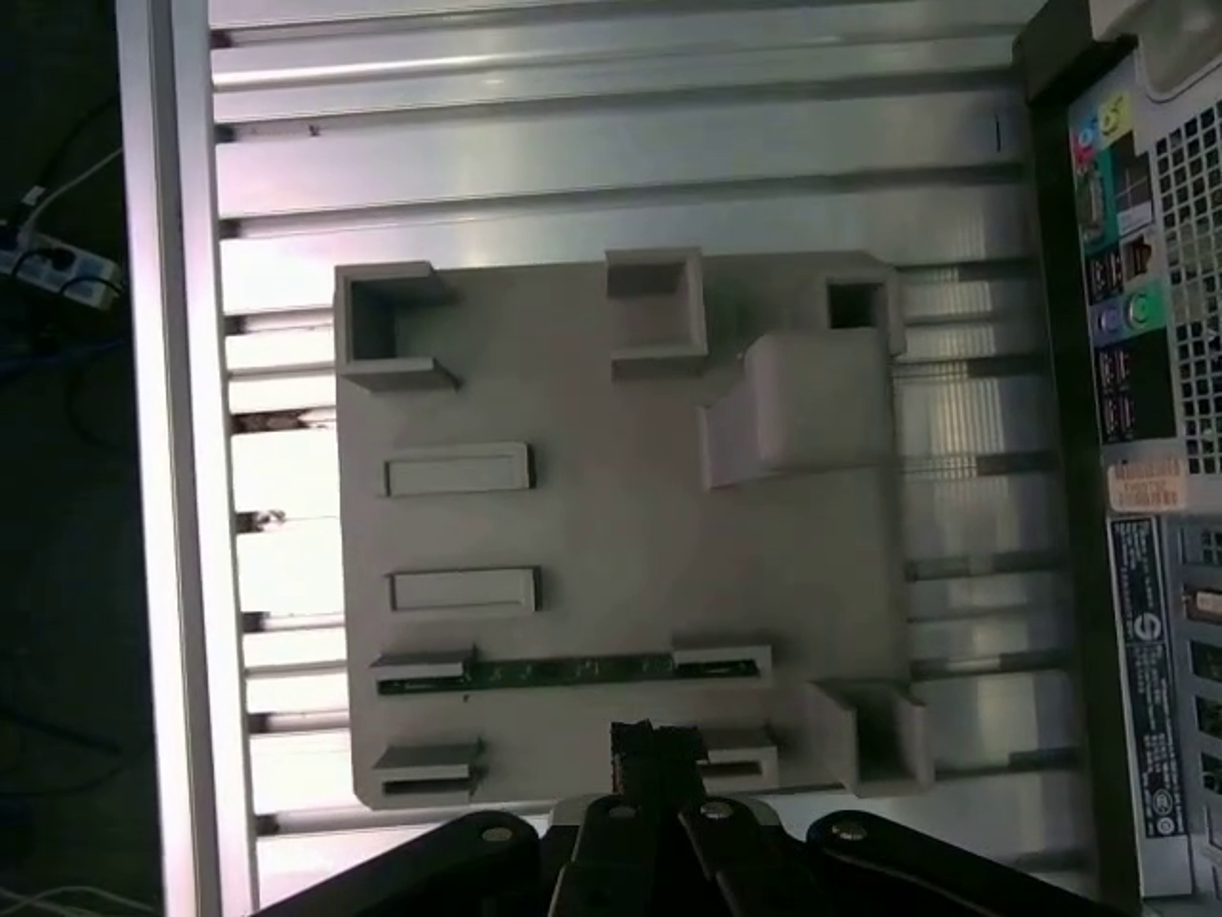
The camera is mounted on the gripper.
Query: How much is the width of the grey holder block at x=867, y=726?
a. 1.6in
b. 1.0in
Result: a
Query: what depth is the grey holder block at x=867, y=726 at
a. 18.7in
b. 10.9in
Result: b
